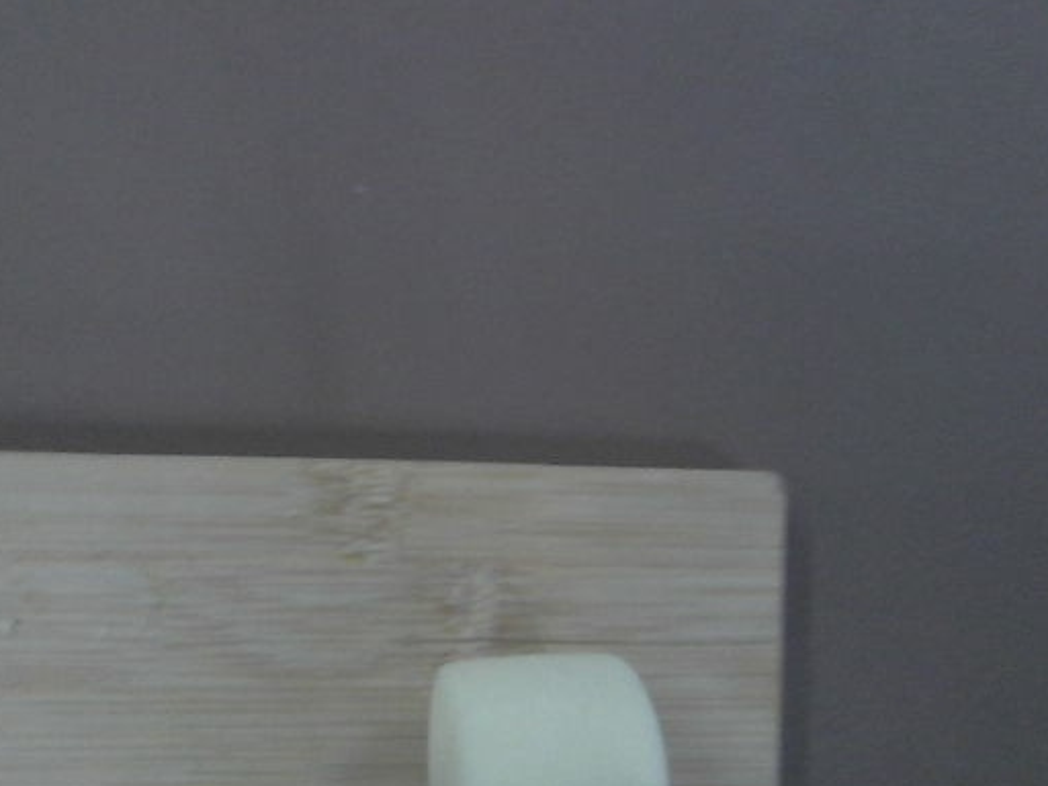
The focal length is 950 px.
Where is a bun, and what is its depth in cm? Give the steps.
Location: (549, 766)
Opposite edges: (428, 765), (668, 765)
Span in pixels = 668 − 428 = 240 px
True span ≈ 3.6 cm
Distance from the camera = focal length × true span / span in pixels = 950 × 3.6 / 240 = 14.2 cm
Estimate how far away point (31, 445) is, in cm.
19.5
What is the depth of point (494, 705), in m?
0.142
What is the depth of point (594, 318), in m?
0.210
